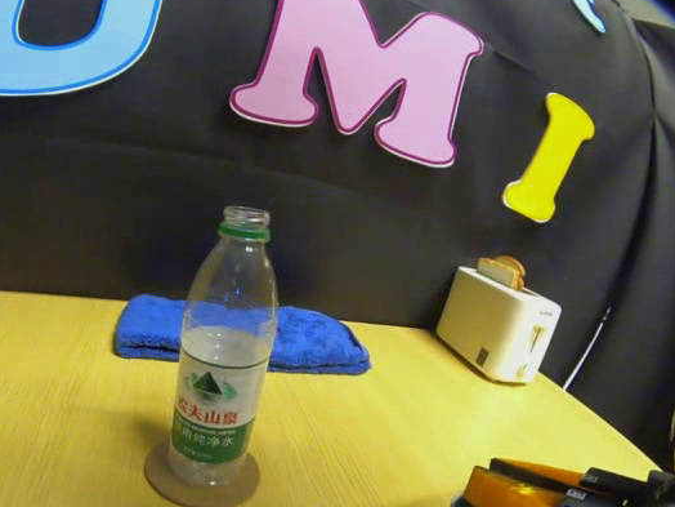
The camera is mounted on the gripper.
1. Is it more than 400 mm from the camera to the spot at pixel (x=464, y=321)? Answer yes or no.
Yes
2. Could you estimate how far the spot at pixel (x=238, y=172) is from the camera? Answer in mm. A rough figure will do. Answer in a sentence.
The spot at pixel (x=238, y=172) lies at roughly 543 mm from the camera.
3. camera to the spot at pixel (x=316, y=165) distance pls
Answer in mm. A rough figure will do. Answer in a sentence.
From where the picture was taken, the spot at pixel (x=316, y=165) is about 582 mm away.
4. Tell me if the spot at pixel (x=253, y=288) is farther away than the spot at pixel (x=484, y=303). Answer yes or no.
No
